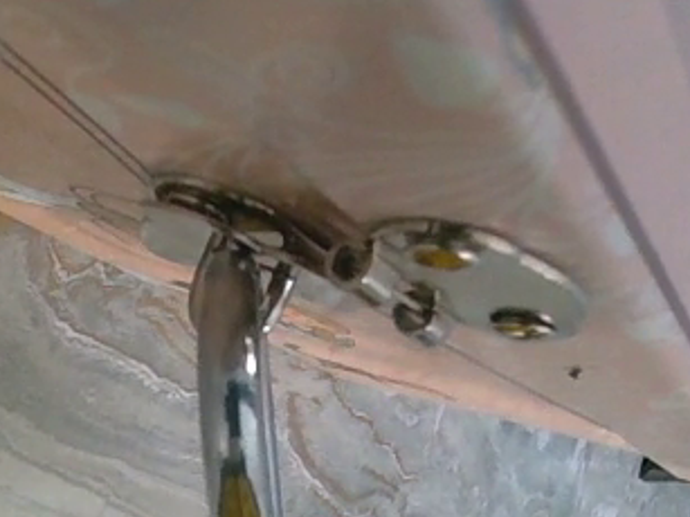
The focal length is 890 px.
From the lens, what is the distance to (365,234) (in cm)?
7.2

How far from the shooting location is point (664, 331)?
0.078 m

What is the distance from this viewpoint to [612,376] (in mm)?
91

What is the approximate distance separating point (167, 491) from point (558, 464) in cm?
21.9

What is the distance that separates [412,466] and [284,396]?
0.221ft

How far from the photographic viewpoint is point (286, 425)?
17.9cm

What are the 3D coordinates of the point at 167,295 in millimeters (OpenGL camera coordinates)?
(-30, -6, -145)

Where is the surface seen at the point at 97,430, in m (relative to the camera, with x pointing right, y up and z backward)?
(-0.039, -0.027, -0.136)

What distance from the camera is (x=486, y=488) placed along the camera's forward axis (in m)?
0.277

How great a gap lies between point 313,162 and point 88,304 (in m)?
0.079

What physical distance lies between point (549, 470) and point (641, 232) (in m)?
0.277

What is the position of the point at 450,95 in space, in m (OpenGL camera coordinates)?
(0.006, 0.009, -0.050)

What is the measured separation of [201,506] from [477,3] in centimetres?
13.4

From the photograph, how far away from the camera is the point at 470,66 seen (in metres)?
0.047

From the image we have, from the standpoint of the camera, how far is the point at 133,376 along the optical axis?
0.141 m

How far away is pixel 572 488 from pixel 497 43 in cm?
33.5

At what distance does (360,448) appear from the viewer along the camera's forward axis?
20.7cm

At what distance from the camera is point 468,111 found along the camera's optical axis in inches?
2.01
